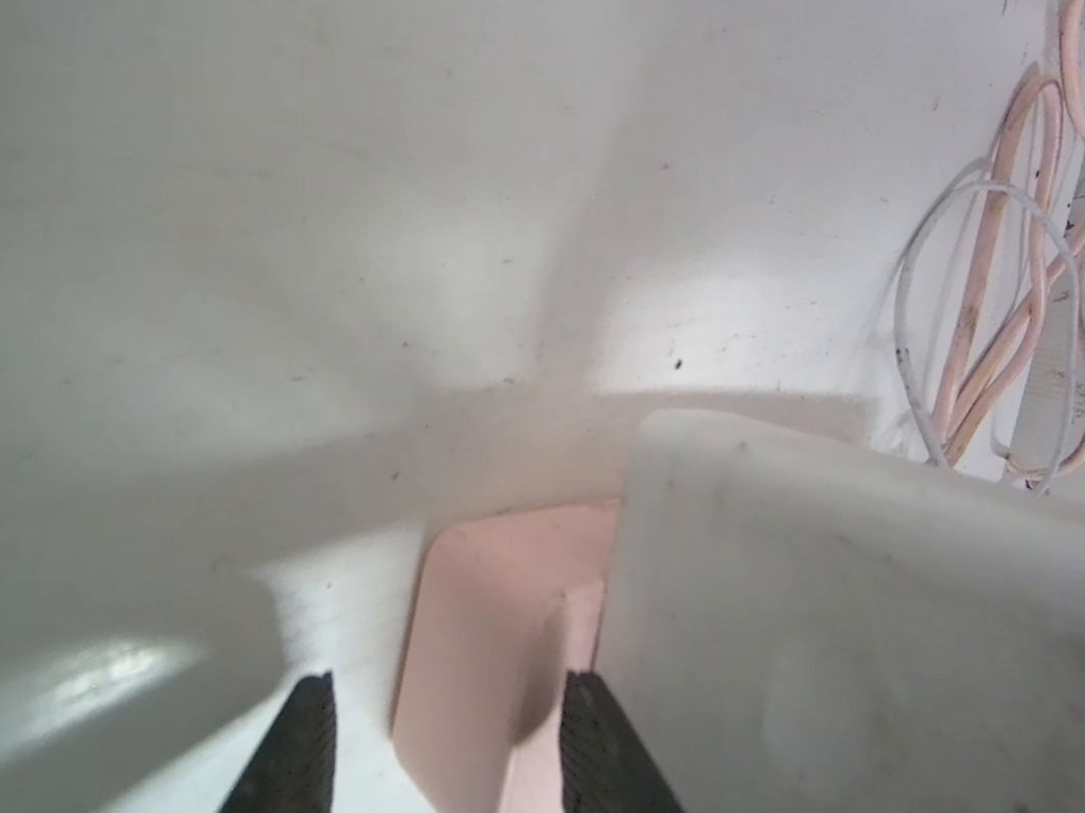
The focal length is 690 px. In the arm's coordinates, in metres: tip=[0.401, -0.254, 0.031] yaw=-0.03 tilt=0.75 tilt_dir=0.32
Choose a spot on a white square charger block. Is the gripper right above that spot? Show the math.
White square charger block: at (869, 744)
Going straight down, the gripper lands at: (368, 631)
Error right in the image ≈ 0.020 m
Error up in the image ≈ 0.014 m, ignoring height (the point only appears below the landing spot because of the viewpoint)
Image right, in the arm's axes = (cos(yaw), sin(yaw)) = (cos(-0.03), sin(-0.03)) = (1.000, -0.030)
Image up, in the arm's axes = (-sin(yaw), cos(yaw)) = (0.030, 1.000)
Move = error right · image right + error up · image up = 0.020 · (1.000, -0.030) + 0.014 · (0.030, 1.000) = (0.020, 0.013) m
Goal = tip + move = (0.401, -0.254) + (0.020, 0.013) = (0.421, -0.241) m
Distance to move = √(0.020² + 0.013²) = 0.024 m
Lined up (within 0.02 m)? 0.024 ≥ 0.02, so no
